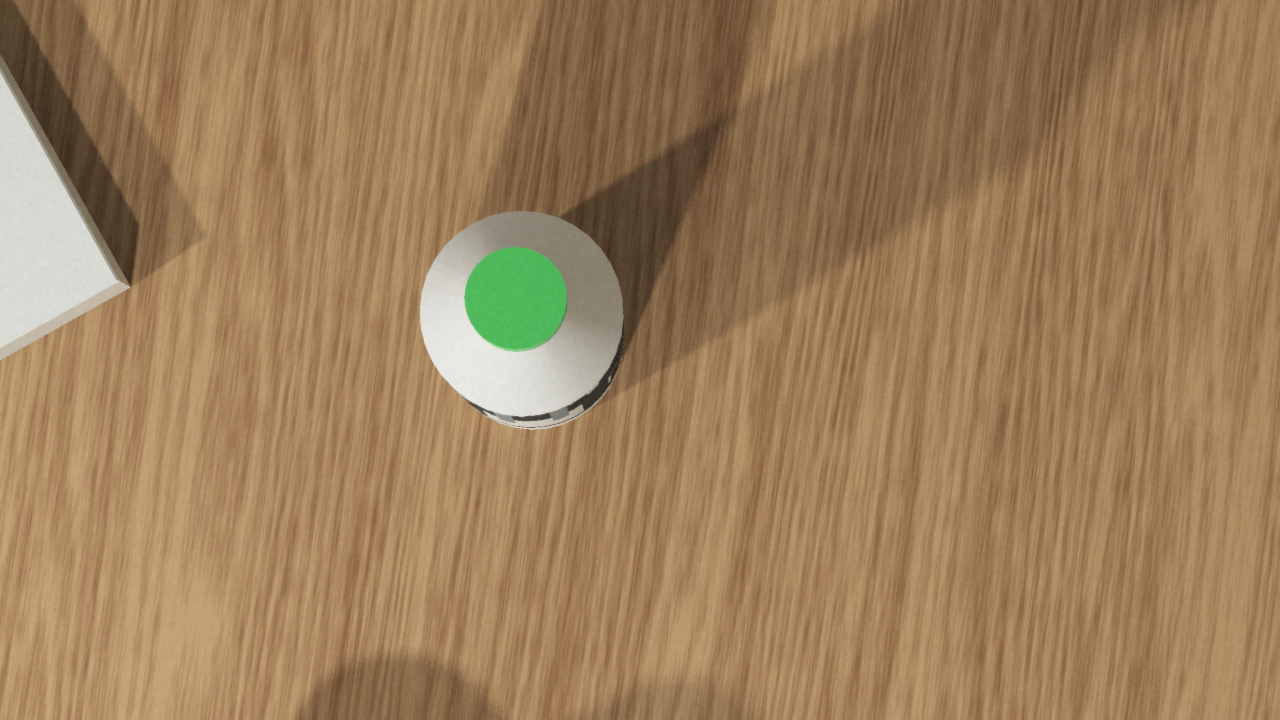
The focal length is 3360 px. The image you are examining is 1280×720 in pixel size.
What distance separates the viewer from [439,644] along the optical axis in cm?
115.9

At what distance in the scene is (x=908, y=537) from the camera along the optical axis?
3.811 feet

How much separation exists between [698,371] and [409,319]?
102 millimetres

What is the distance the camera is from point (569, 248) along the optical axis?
1.02 metres

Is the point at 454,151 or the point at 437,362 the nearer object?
the point at 437,362

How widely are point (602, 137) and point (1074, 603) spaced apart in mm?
230

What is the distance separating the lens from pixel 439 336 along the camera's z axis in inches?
40.43

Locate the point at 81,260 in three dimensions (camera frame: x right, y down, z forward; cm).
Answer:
(-18.9, -3.4, 113.9)

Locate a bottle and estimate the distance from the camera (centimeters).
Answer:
(524, 319), 98.2 centimeters

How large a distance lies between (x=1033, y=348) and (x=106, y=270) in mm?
319

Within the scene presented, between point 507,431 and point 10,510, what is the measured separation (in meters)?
0.17

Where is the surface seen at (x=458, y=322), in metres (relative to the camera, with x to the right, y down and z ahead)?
(-0.055, -0.011, 1.013)

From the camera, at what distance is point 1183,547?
116.2cm

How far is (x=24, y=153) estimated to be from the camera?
114.1cm

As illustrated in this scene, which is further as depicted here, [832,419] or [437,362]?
[832,419]

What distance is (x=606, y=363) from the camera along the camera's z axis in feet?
3.40

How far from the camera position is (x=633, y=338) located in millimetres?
1165
